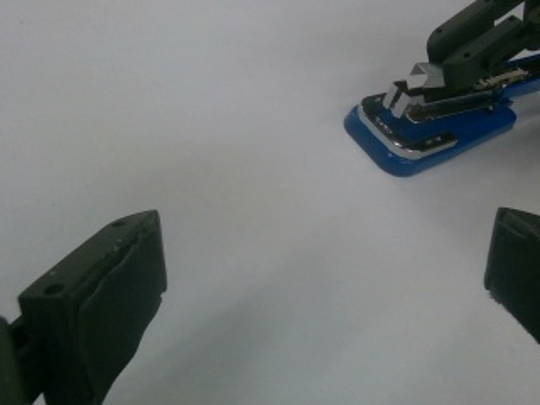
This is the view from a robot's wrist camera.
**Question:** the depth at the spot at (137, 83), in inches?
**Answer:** Its depth is about 8.8 in.

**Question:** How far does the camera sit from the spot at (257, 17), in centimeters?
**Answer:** Maybe 30.2 cm.

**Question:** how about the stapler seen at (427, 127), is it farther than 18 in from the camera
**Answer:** No

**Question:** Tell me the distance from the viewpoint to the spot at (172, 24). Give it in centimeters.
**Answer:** Around 27.2 cm.

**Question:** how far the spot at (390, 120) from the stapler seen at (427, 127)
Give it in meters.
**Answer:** About 0.024 m apart.

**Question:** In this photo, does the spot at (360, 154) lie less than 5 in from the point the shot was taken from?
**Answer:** No

